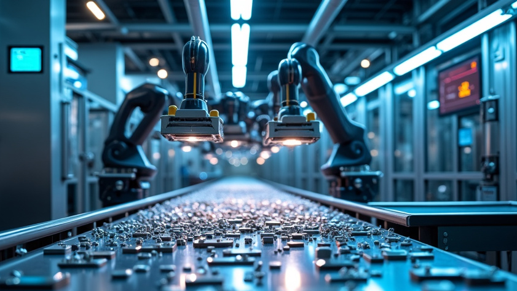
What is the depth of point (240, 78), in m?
6.281
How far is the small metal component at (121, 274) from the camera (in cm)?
103.9
